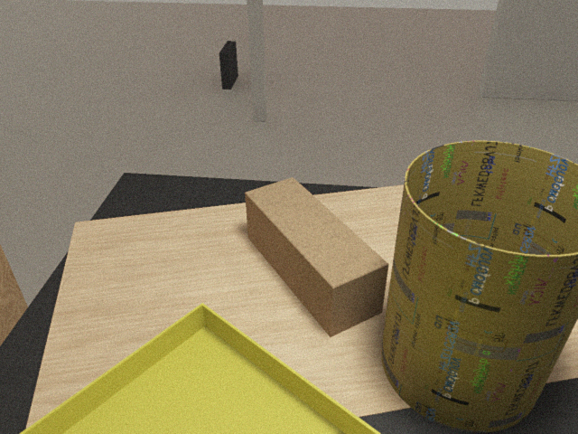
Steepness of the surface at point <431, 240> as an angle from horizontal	90°
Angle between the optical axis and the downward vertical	53°
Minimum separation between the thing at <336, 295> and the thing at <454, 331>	1.4 centimeters
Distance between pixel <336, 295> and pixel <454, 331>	12.0 centimeters
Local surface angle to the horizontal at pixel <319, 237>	0°
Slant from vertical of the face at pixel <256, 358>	1°
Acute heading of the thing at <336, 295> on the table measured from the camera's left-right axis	60°
